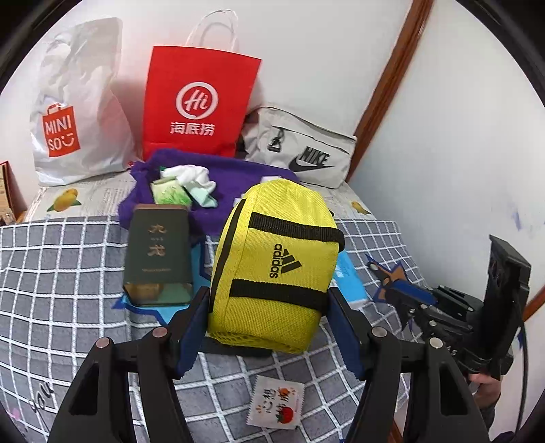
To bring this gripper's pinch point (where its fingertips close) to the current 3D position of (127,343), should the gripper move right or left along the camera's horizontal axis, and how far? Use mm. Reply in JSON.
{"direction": "left", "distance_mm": 60}

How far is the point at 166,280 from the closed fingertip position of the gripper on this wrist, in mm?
119

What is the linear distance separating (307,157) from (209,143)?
24.6 cm

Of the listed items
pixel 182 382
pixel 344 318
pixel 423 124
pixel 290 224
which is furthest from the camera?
pixel 423 124

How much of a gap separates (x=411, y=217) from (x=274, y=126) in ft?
1.739

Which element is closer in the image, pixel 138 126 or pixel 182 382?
pixel 182 382

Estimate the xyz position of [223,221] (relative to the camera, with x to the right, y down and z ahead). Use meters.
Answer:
(-0.069, -0.024, 0.311)

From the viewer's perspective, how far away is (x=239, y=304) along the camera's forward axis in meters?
0.104

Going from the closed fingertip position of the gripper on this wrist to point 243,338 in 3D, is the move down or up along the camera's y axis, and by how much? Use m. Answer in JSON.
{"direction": "down", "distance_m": 0.020}

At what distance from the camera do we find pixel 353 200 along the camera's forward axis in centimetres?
61.6

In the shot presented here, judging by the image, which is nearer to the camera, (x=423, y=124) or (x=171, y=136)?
(x=171, y=136)

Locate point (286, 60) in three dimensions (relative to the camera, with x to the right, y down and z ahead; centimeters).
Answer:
(4.7, -48.8, 42.7)

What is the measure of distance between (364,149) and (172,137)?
68.8cm

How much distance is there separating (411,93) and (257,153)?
23.98 inches

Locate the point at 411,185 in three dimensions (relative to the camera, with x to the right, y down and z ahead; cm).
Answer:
(48.4, -17.5, 57.5)

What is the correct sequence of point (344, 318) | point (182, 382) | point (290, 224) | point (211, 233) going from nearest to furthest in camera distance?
point (344, 318), point (290, 224), point (182, 382), point (211, 233)

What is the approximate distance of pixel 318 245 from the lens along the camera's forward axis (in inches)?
4.89

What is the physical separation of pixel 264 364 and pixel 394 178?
71.3cm

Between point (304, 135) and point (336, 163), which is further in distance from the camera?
point (336, 163)

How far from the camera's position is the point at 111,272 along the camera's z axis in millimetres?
219

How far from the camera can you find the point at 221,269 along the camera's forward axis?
0.369ft

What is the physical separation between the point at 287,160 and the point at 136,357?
0.507 meters

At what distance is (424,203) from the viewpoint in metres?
0.542

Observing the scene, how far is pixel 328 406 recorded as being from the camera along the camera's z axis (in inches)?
7.63

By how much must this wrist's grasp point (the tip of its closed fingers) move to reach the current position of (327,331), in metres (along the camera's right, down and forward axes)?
(0.084, 0.101, 0.140)

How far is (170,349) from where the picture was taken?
6.7 cm

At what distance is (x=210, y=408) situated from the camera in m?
0.161
